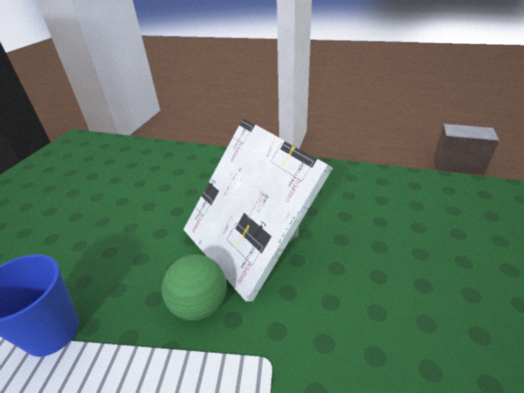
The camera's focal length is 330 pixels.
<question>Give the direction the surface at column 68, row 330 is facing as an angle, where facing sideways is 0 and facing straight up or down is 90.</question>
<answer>8°</answer>
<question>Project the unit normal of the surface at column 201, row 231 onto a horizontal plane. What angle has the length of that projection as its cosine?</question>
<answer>42°</answer>
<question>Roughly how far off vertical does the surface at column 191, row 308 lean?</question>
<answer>15°</answer>
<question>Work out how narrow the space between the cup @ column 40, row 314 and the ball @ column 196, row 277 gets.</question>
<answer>0.090 metres</answer>
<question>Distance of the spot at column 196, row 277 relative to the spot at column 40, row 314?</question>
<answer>0.138 metres</answer>
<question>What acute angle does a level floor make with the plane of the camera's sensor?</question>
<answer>52°</answer>
